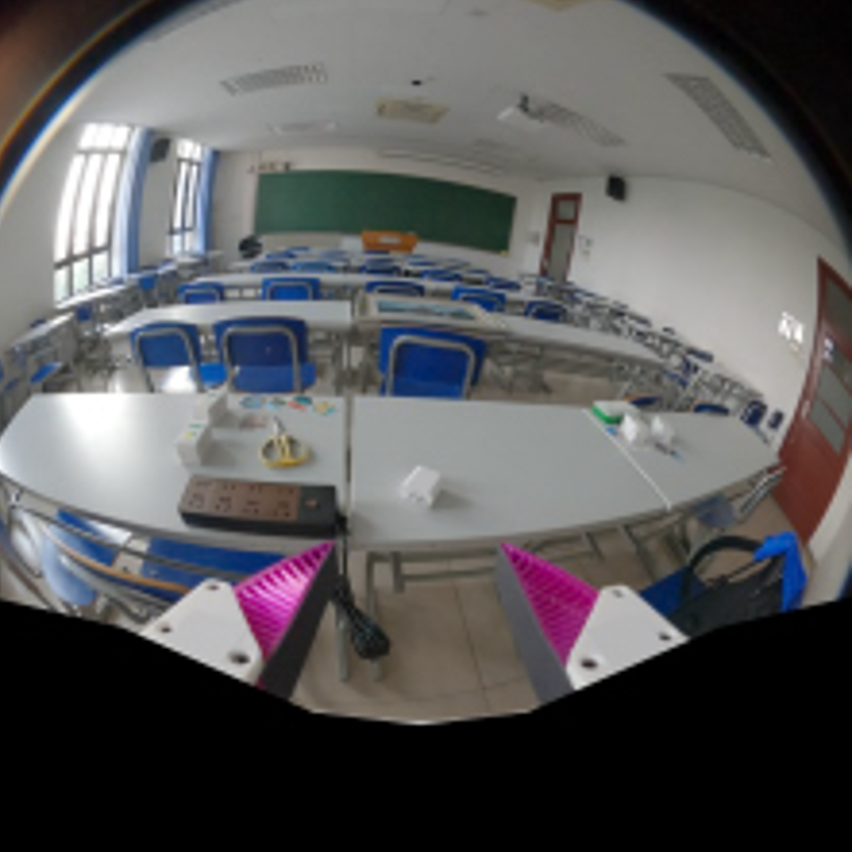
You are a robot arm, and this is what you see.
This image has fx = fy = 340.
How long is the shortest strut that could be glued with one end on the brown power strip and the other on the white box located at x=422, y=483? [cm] roughly 10 cm
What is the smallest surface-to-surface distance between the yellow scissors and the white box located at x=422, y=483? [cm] roughly 17 cm
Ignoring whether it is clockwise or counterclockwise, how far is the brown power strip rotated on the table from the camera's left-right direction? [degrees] roughly 8 deg
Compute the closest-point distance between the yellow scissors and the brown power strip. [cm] roughly 9 cm
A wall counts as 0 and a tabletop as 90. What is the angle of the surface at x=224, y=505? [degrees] roughly 86 deg
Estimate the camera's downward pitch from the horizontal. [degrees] roughly 32 deg
